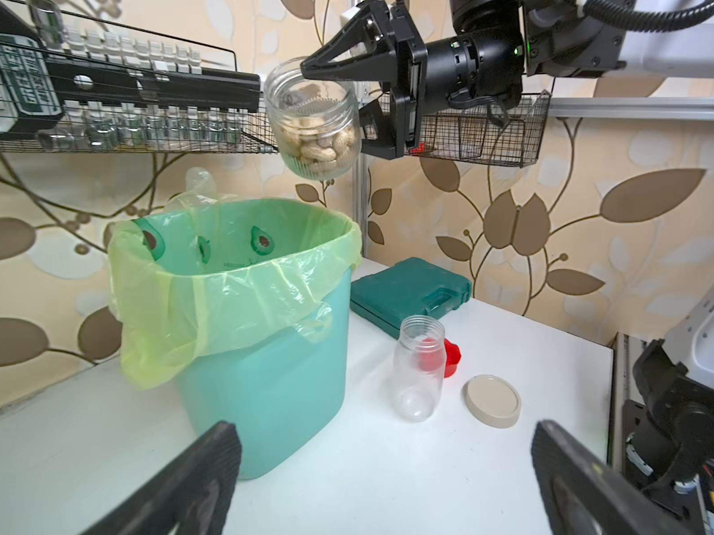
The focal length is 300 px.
Question: A tray lid slides in from the camera's right side. Which is hidden last: the round beige lid or the jar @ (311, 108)?
A) the jar B) the round beige lid
Answer: A

Question: When the gripper slides sideways to push the jar, which side of the gripper trails, right or left, from the camera's view?
A) right B) left
Answer: A

Question: To centre the round beige lid in the frame, would a left or right pan of the camera help?
A) right B) left
Answer: A

Question: If the gripper always grabs whichever remaining object is closest to the camera, would it grab the round beige lid earlier than the jar?
A) no B) yes
Answer: A

Question: If objects were handed over in order from the top of the image to the bottom, which of the jar or the round beige lid would be handed over first?
A) the round beige lid B) the jar
Answer: B

